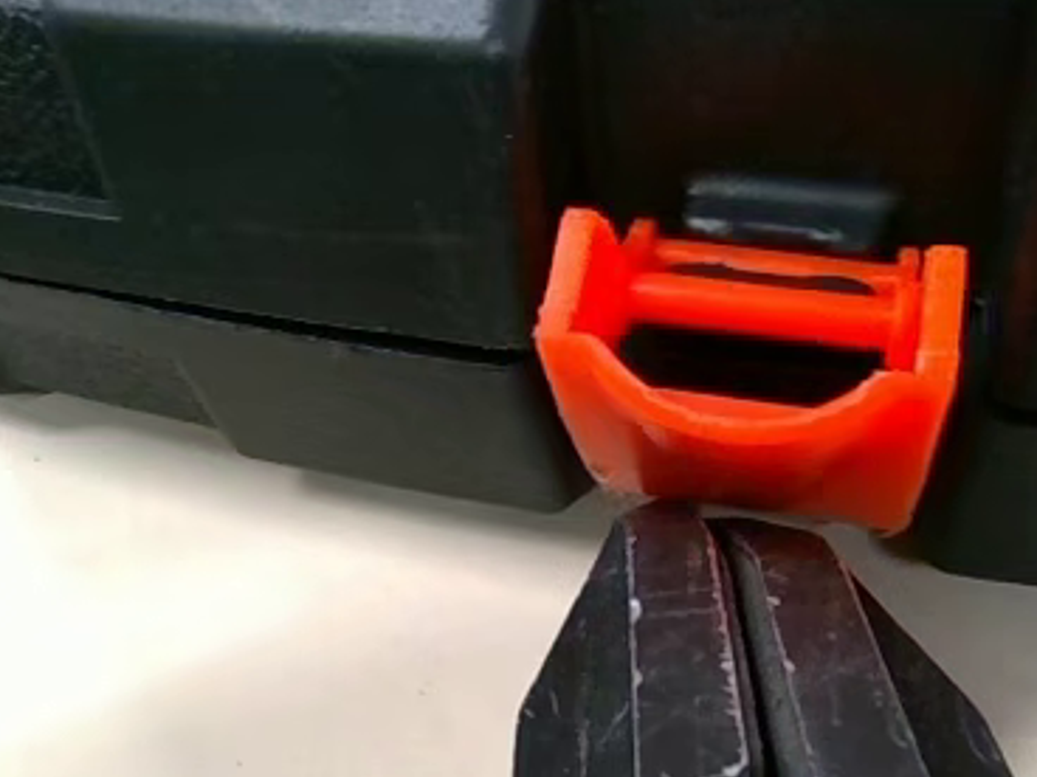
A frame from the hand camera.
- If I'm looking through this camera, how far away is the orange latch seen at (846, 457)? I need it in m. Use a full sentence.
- From the lens, the orange latch seen at (846, 457) is about 0.078 m away.
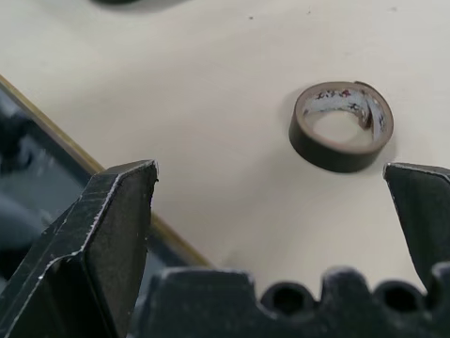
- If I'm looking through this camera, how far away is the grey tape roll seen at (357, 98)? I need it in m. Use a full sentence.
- From the lens, the grey tape roll seen at (357, 98) is about 0.206 m away.
